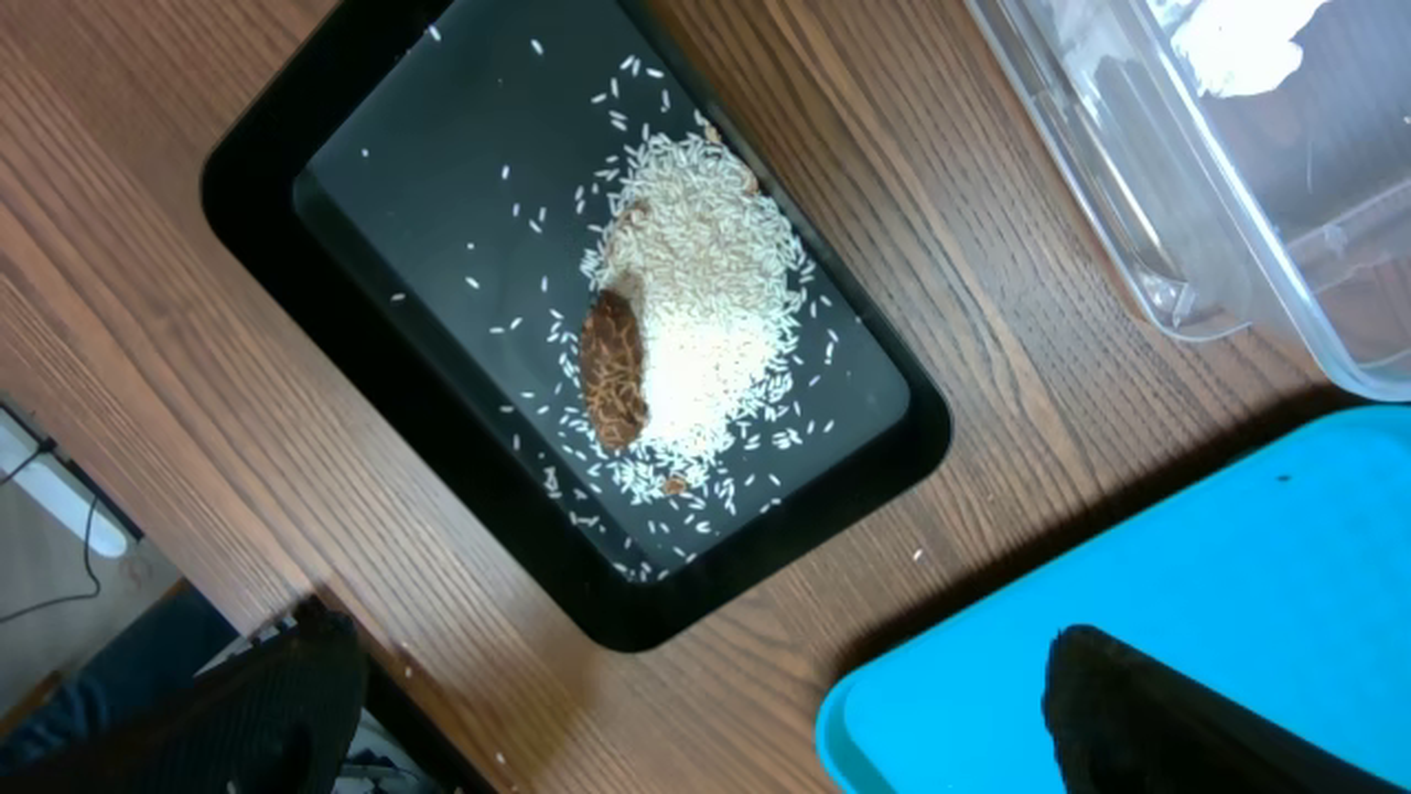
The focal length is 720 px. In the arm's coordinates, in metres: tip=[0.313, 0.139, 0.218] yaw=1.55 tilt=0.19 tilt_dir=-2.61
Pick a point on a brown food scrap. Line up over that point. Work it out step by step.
Brown food scrap: pixel (609, 342)
Spot straight below the gripper: (757, 329)
Gap right in the picture: about -0.059 m
Gap up in the picture: about -0.004 m
Picture right, in the arm's axes = (cos(yaw), sin(yaw)) = (cos(1.55), sin(1.55)) = (0.021, 1.000)
Picture up, in the arm's axes = (-sin(yaw), cos(yaw)) = (-1.000, 0.021)
Move = gap right * picture right + gap up * picture up = -0.059 * (0.021, 1.000) + (-0.004) * (-1.000, 0.021) = (0.003, -0.059) m
Goal = tip + move = (0.313, 0.139) + (0.003, -0.059) = (0.316, 0.080) m
Length of the move = sqrt(0.003^2 + (-0.059)^2) = 0.059 m
Lined up to begin with (within 0.02 m)? 0.059 >= 0.02, so no
